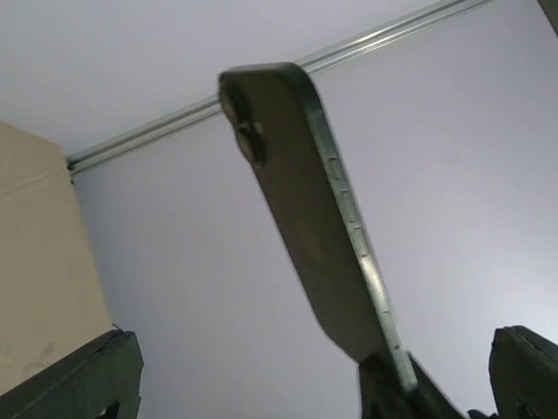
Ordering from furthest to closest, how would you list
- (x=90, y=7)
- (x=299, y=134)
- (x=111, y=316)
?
1. (x=111, y=316)
2. (x=90, y=7)
3. (x=299, y=134)

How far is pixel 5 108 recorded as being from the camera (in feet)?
2.223

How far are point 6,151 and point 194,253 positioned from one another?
1.118ft

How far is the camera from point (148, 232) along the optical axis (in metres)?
0.862

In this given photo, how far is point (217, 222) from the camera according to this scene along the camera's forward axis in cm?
84.6

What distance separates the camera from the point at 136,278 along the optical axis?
851 mm

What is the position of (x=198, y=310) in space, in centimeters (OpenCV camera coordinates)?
(-14.5, 18.3, 82.6)

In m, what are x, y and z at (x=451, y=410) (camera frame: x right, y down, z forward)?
(0.072, 0.084, 0.185)

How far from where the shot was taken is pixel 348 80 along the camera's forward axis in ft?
2.752

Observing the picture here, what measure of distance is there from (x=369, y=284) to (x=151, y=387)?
0.762 metres

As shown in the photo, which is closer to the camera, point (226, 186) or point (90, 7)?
point (90, 7)

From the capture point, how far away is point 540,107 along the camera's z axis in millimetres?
781

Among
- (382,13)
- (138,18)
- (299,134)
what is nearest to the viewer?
(299,134)

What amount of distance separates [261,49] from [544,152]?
53.8cm

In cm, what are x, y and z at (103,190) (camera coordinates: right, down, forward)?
(-34.0, -3.7, 88.9)

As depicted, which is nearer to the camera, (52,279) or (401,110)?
(52,279)

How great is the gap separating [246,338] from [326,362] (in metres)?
0.147

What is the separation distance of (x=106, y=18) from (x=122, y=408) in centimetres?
58.7

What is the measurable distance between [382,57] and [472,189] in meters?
0.300

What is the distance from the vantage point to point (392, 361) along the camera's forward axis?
17.4 cm

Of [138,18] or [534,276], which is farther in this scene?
[534,276]

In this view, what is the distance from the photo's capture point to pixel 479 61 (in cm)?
80.6

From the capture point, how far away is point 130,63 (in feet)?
2.217
